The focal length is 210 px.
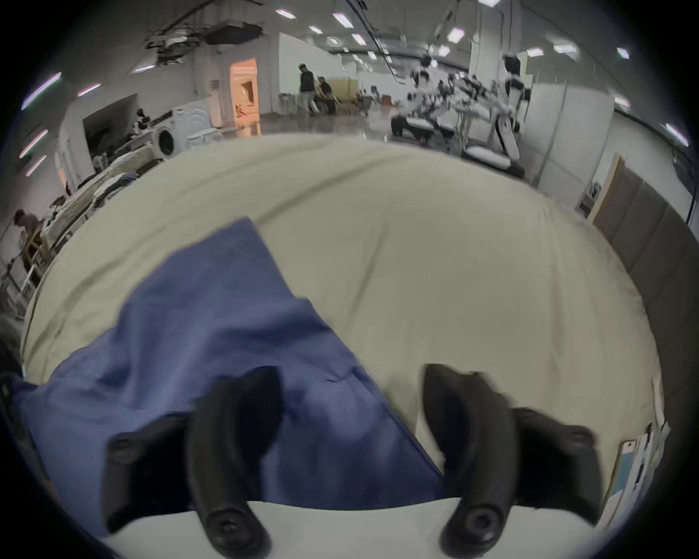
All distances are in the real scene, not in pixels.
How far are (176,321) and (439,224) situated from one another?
0.307 meters

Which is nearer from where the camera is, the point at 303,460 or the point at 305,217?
the point at 303,460

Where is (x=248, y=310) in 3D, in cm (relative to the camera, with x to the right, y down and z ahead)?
(-7.1, 2.2, 13.4)

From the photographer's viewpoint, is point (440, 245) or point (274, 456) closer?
point (274, 456)

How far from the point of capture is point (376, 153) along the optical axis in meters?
0.464

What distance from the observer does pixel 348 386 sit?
0.113 meters

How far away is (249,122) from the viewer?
481.3 cm

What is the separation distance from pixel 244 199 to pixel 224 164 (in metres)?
0.276

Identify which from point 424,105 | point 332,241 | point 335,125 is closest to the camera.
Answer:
point 332,241

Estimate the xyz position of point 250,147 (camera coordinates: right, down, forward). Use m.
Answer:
(-0.311, -0.414, 0.518)

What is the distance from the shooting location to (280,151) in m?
0.457

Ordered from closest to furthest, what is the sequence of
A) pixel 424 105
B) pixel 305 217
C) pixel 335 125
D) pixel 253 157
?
pixel 305 217 < pixel 253 157 < pixel 424 105 < pixel 335 125

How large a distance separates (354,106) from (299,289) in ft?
24.899

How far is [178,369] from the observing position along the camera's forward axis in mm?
107

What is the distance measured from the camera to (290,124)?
4001 mm

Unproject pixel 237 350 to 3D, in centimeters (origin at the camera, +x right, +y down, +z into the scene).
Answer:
(-7.1, 4.5, 11.5)

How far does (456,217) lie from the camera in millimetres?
265

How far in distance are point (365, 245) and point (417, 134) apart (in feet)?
11.777

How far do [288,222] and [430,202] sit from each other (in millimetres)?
211

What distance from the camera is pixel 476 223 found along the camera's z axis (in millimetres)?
261

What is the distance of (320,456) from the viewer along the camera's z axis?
0.085 metres

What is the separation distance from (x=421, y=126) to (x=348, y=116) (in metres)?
3.665

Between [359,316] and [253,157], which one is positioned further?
[253,157]
